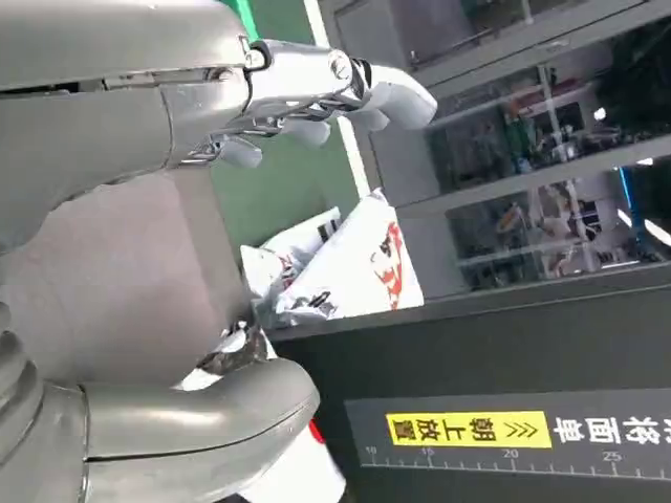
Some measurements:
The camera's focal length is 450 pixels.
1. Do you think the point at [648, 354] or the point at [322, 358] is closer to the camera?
The point at [648, 354].
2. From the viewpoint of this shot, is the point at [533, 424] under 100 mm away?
No.
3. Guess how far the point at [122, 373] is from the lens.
261 mm.
